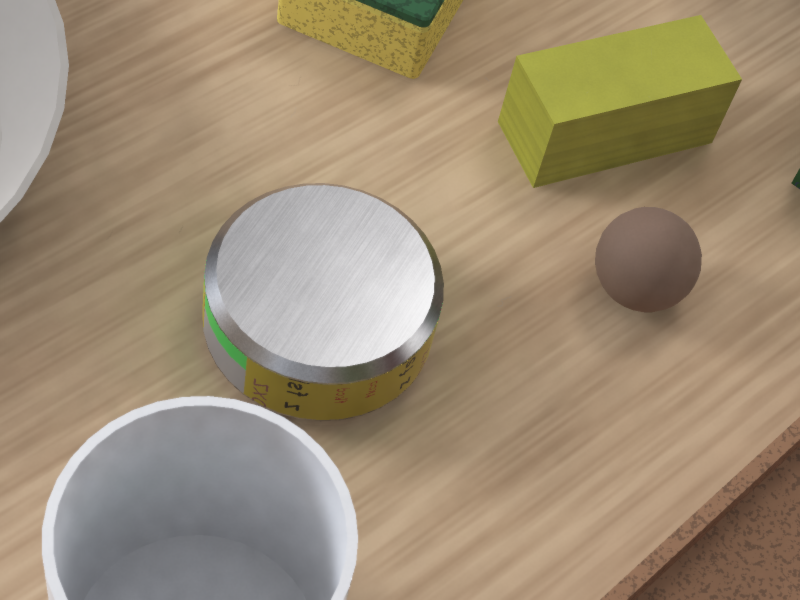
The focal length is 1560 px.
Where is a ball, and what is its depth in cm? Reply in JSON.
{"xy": [648, 259], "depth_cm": 57.0}
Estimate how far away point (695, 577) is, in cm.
53.9
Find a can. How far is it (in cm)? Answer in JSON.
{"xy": [321, 301], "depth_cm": 54.2}
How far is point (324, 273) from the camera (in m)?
0.549
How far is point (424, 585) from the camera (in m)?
0.528
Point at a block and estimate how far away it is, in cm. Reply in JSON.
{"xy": [617, 99], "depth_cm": 60.4}
